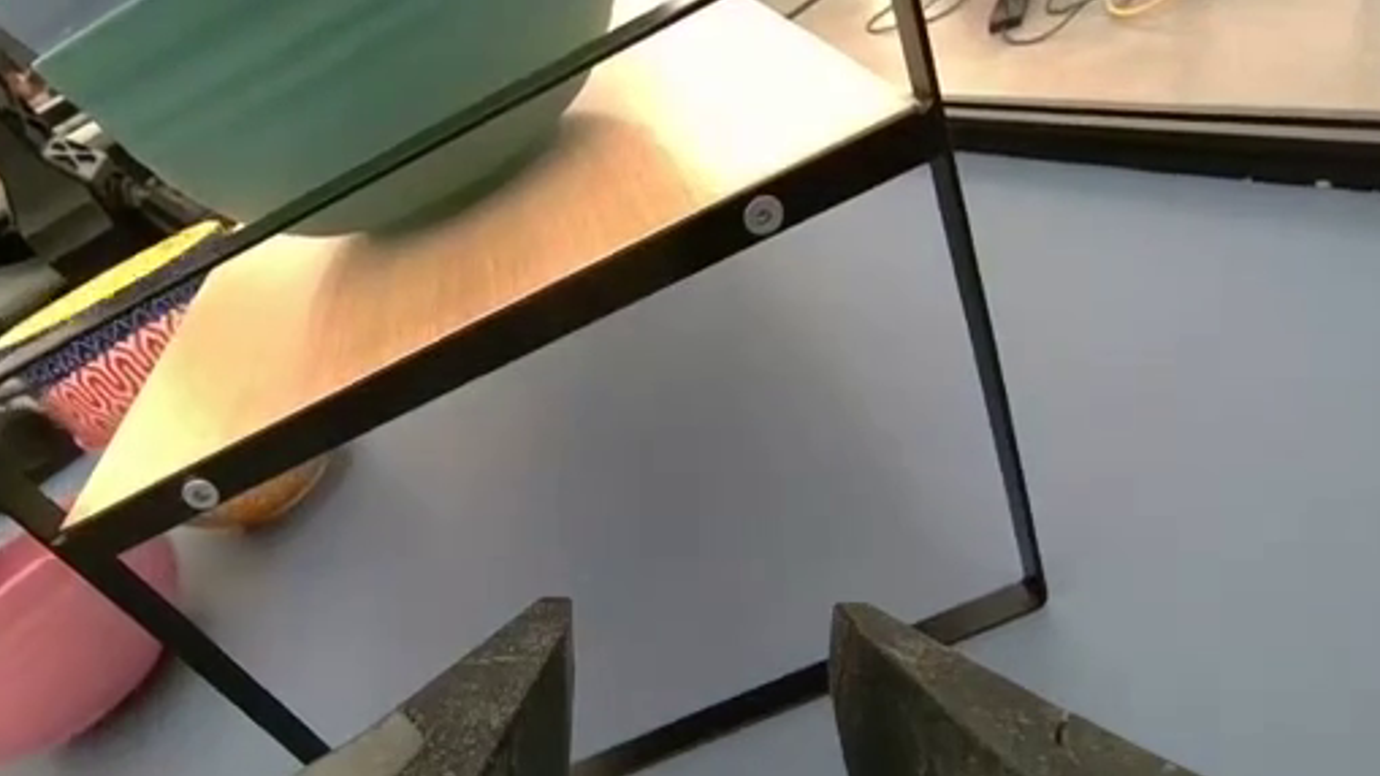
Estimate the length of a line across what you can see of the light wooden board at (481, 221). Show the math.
Physical span ≈ 20.7 cm
Opposite edges: (145, 389), (829, 48)
Span in the image = √((829 − 145)² + (389 − 48)²) = 764 px
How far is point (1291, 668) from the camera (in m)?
0.214
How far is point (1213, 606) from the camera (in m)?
0.234
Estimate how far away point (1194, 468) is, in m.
0.268
